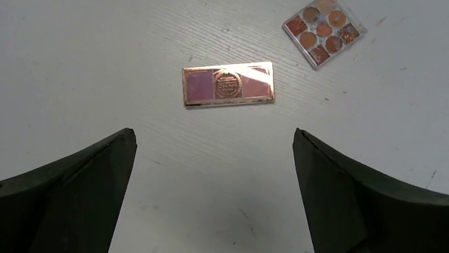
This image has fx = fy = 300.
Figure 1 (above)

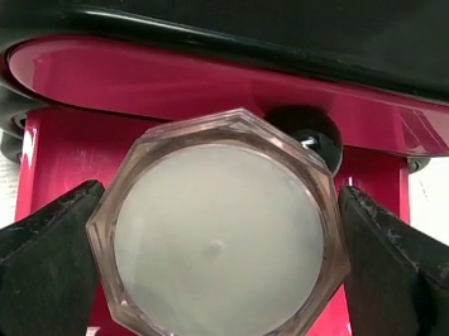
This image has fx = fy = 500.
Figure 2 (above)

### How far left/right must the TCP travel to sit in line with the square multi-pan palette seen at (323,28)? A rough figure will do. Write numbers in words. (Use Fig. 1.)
right twelve centimetres

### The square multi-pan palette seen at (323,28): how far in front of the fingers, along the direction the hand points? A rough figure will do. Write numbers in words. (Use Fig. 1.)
twenty centimetres

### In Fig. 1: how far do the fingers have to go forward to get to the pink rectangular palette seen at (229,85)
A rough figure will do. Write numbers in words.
fifteen centimetres

